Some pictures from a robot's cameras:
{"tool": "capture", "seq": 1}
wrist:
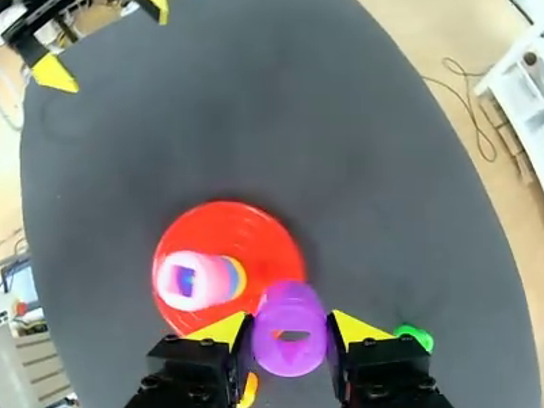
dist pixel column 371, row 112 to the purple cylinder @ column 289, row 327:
35.0 centimeters.
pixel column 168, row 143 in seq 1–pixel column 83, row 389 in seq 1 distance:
37.6 centimeters.
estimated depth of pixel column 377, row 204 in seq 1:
33.7 centimeters.
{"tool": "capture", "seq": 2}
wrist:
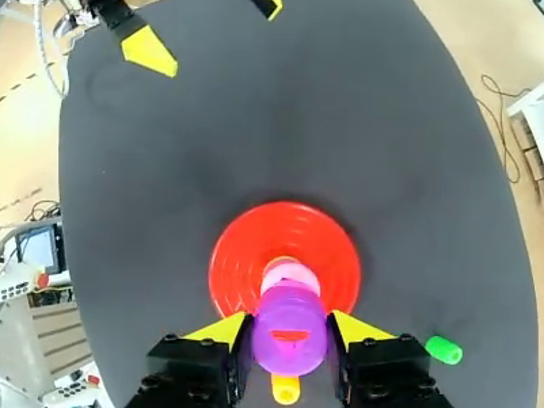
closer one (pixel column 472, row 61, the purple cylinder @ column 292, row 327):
The purple cylinder @ column 292, row 327.
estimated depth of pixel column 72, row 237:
34.1 centimeters.
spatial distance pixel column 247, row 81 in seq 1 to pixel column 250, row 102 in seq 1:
3.6 centimeters.
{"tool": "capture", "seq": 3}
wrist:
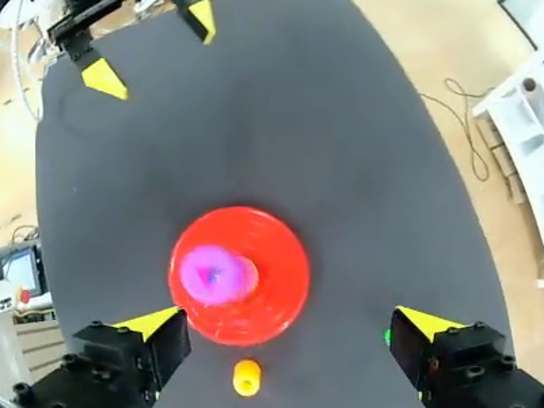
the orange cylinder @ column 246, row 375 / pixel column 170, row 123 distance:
35.2 centimeters.
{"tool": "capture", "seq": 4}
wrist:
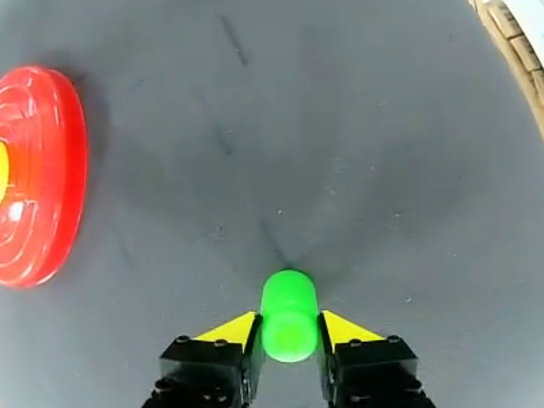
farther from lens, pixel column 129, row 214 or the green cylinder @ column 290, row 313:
Pixel column 129, row 214.
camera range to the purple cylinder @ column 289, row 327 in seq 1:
8.8 centimeters.
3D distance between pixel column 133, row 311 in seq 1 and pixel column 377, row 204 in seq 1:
33.1 centimeters.
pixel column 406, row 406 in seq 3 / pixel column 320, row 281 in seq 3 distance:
24.1 centimeters.
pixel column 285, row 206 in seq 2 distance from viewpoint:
32.0 centimeters.
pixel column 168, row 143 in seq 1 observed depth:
35.6 centimeters.
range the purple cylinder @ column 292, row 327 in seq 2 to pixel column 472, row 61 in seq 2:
184.2 centimeters.
